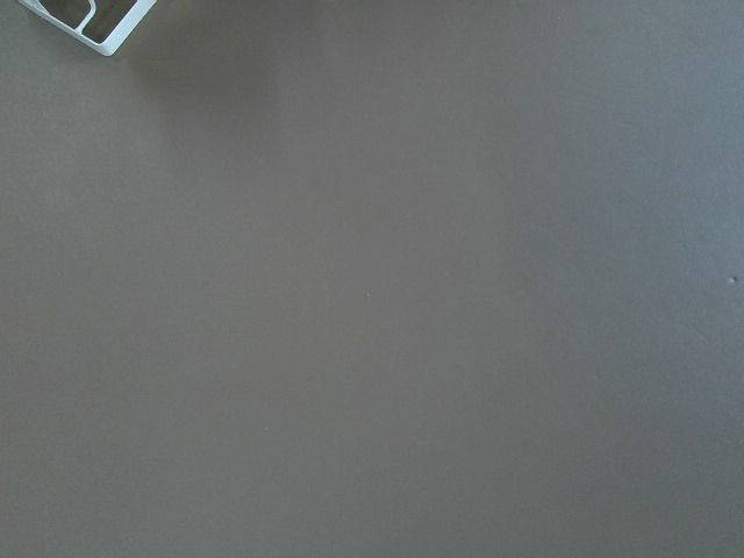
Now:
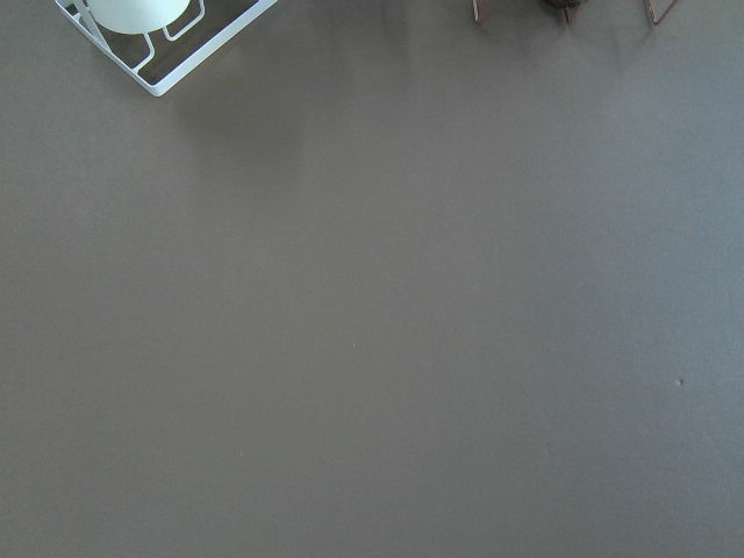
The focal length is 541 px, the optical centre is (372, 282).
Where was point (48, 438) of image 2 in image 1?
[61, 442]
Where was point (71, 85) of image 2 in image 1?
[13, 59]
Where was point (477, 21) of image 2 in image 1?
out of view
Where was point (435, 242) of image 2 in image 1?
[440, 167]
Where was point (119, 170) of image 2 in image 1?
[82, 144]
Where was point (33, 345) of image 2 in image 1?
[26, 348]
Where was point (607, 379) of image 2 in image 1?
[652, 288]
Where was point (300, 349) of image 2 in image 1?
[311, 308]
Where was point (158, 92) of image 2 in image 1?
[108, 50]
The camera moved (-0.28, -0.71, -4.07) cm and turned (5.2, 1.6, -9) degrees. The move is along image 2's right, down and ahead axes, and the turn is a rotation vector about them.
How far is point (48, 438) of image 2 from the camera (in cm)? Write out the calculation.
Same point in image 1: (61, 442)
Lens distortion: small
With the camera's turn undone = (61, 442) rotated by (-5.2, -1.6, 9) degrees = (5, 445)
Parallax in x = 5 - 48 = -43 px
Pixels from centre = 5 - 372 = -367 px
Depth = (focal length · move right - pixels from centre · move ahead) / parallax = (541 · (-0.28) - (-367) · (-4.07)) / (-43) = (-151.48 - 1493.69) / (-43) = -1645.17 / (-43) = 38.3 cm
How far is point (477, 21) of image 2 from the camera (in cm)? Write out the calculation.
Same point in image 1: out of view, so can't triangulate
Depth ≈ 51.6 cm
